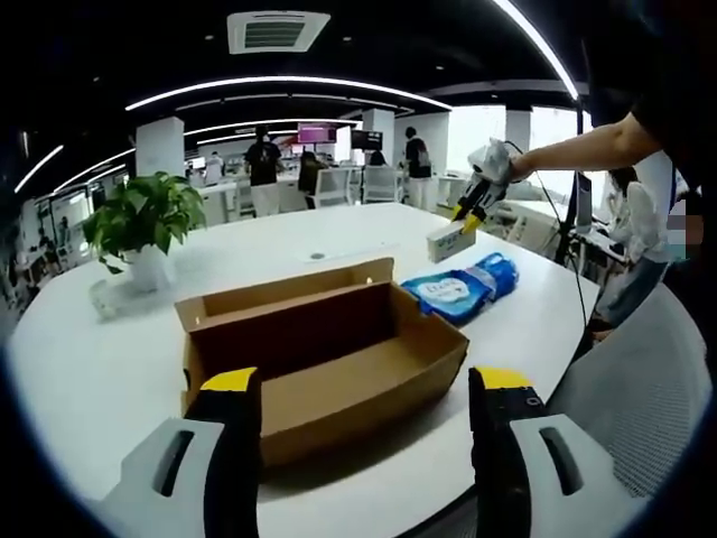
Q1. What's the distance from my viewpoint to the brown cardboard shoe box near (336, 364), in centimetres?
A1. 30.5 centimetres

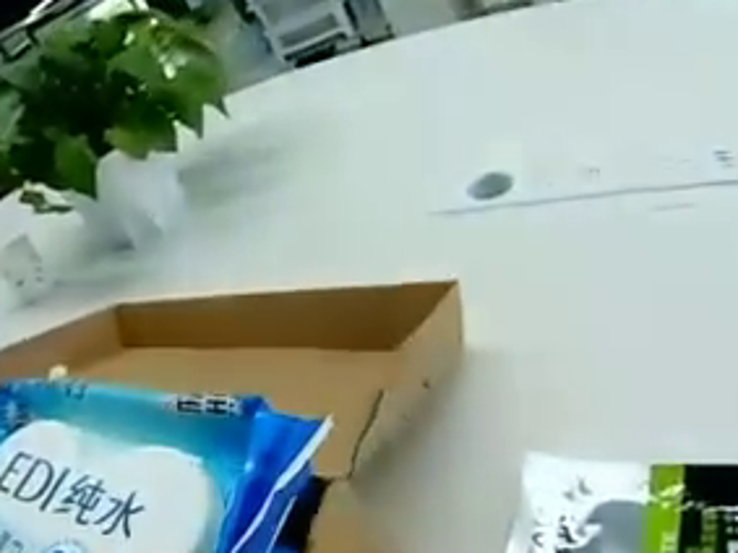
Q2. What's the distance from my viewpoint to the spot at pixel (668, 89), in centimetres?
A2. 49.3 centimetres

